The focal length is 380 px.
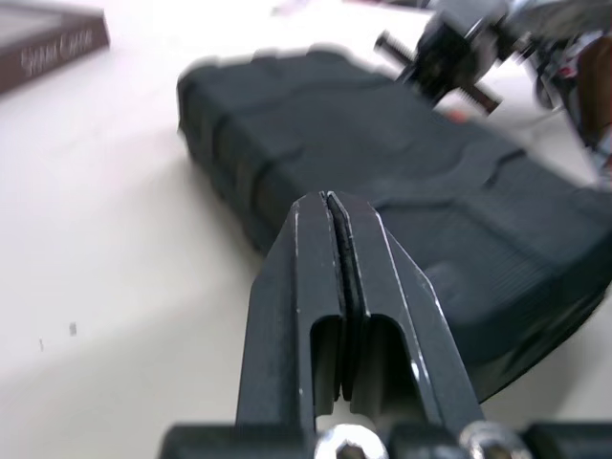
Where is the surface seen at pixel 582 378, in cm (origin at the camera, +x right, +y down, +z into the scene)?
(13.0, 7.1, 17.7)

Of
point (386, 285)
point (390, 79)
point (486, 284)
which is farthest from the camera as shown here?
point (390, 79)

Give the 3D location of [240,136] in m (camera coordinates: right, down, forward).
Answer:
(-0.034, -0.046, 0.191)

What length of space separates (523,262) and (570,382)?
0.263 feet

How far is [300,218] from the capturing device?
7.5 cm

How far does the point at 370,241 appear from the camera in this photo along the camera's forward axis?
0.227ft

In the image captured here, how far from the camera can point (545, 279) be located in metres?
0.136

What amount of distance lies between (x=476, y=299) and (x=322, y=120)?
0.125m

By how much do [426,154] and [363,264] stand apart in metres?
0.147

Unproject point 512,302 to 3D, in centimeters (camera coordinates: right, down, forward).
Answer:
(7.0, 2.6, 12.9)

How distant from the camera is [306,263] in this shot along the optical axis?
2.54 inches

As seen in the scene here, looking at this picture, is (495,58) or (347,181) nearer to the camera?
(347,181)

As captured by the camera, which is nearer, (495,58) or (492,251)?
(492,251)

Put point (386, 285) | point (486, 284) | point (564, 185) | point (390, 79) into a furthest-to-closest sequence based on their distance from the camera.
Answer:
point (390, 79) > point (564, 185) > point (486, 284) > point (386, 285)

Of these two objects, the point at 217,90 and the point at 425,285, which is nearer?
the point at 425,285

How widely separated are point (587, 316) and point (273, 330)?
188 mm

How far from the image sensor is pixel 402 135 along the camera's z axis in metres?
0.207

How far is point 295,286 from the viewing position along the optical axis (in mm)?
62

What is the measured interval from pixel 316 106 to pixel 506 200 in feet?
0.371

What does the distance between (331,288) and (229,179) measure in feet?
0.501

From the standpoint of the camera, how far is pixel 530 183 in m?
0.184

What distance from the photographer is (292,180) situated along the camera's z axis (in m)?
0.164

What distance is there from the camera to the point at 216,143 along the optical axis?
20.8cm
